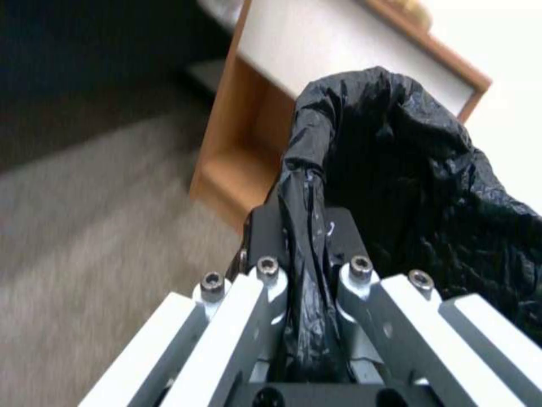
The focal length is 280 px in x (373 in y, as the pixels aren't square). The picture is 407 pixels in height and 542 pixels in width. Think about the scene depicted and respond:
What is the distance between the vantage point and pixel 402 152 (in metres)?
0.188

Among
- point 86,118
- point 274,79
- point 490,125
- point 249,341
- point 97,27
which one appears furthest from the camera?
point 490,125

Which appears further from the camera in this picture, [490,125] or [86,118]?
[490,125]

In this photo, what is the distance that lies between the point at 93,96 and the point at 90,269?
431 mm

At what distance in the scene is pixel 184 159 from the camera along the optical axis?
0.732m

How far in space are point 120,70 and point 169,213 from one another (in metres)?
0.240

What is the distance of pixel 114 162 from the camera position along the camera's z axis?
60.3 cm

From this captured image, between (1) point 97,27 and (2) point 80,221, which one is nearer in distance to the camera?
(1) point 97,27

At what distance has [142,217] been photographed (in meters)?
0.550

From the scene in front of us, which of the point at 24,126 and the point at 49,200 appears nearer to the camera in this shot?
the point at 49,200

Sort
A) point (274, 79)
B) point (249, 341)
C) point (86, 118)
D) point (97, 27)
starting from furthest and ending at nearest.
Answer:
1. point (86, 118)
2. point (274, 79)
3. point (97, 27)
4. point (249, 341)

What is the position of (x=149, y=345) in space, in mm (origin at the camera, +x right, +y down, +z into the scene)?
(-31, 28, 71)

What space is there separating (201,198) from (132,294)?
0.248 meters

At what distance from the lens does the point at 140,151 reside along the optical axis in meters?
0.667

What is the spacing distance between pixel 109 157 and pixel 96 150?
30 mm

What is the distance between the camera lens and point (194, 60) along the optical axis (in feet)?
1.989

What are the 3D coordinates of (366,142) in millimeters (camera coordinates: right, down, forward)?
(65, -30, 184)

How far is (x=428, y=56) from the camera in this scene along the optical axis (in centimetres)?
41.4

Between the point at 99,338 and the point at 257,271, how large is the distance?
39.3 cm

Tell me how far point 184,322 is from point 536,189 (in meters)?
1.015

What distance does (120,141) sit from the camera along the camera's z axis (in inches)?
25.74

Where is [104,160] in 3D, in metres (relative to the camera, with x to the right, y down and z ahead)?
(-0.358, -0.068, 0.593)

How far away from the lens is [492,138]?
29.55 inches
